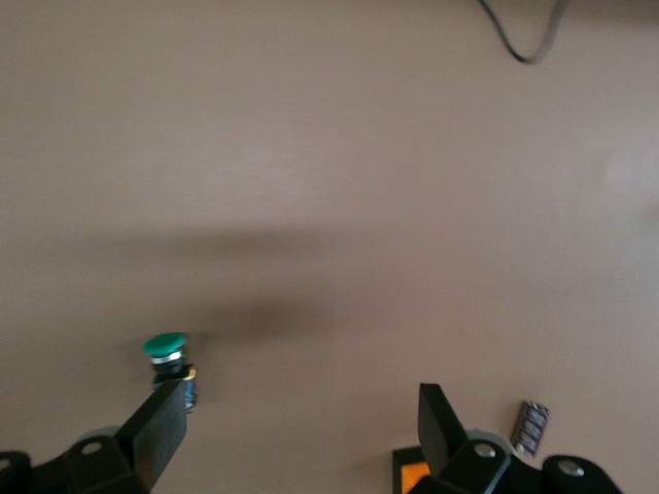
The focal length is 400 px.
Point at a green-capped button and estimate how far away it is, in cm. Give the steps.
Location: (163, 345)
Edges: (147, 353), (183, 335)
Size in pixels = √((183 − 147)² + (353 − 335)²) = 40 px
Physical size ≈ 3.7 cm
Distance from the camera = focal length × physical size / size in pixels = 400 × 3.7 / 40 = 37.0 cm
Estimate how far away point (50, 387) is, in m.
0.395
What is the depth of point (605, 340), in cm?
53.4
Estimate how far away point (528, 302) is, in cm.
50.0
